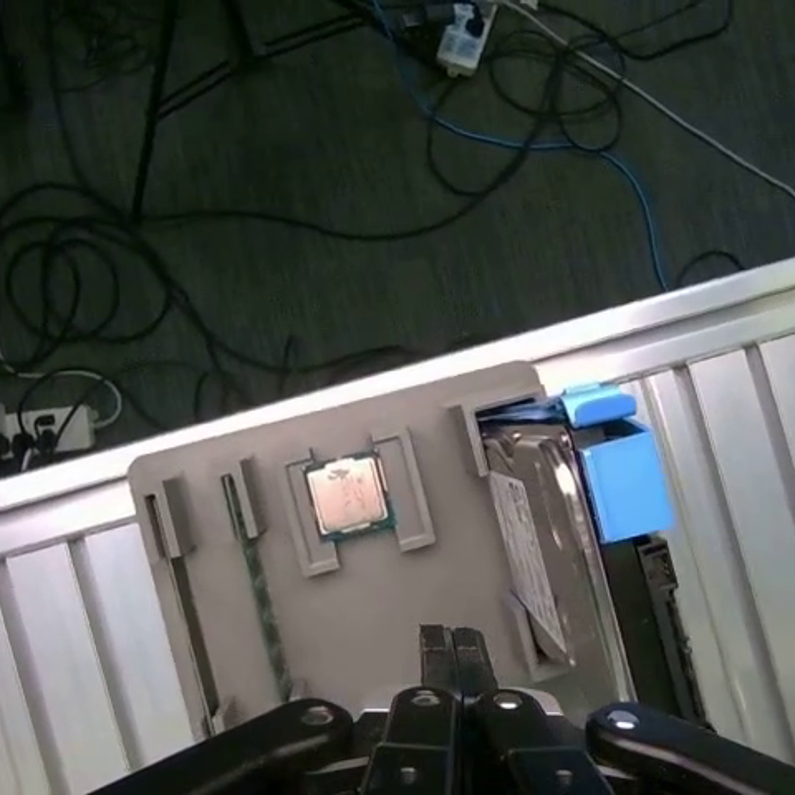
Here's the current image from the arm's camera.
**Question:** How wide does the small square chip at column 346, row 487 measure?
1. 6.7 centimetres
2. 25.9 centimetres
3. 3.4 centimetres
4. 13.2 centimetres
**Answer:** 3

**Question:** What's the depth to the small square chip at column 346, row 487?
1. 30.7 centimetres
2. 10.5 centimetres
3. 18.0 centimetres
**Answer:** 1

